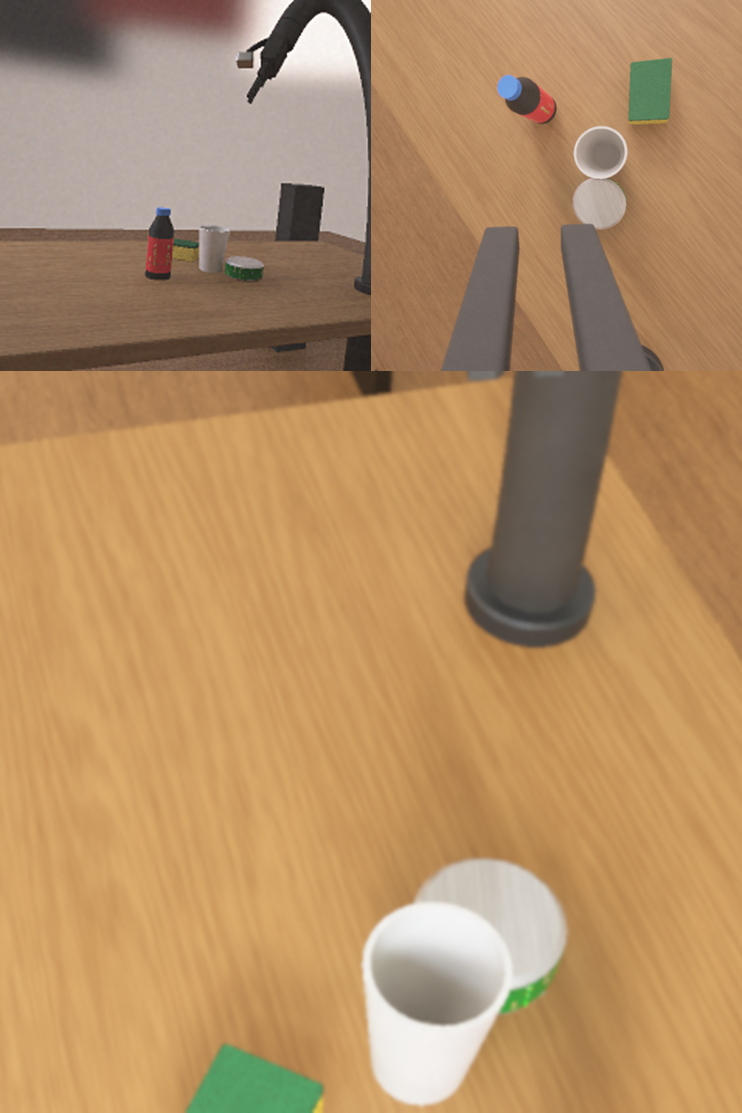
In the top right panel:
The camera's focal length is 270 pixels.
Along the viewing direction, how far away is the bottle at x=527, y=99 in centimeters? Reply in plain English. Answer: Maybe 38.2 centimetres.
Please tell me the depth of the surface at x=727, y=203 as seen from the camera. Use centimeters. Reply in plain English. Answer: It's roughly 42.5 centimetres from the lens.
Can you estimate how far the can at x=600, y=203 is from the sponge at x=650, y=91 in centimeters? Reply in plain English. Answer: Somewhere around 18.1 centimetres.
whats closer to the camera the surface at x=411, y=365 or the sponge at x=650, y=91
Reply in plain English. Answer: Closer: the sponge at x=650, y=91
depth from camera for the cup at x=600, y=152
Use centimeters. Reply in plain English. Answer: It's roughly 46.8 centimetres from the lens.
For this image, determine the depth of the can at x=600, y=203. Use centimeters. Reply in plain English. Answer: 44.1 centimetres, roughly.
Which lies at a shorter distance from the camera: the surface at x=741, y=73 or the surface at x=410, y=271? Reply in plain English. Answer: The surface at x=741, y=73 is in front.
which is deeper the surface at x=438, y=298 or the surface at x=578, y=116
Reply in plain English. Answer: The surface at x=438, y=298 sits farther back.
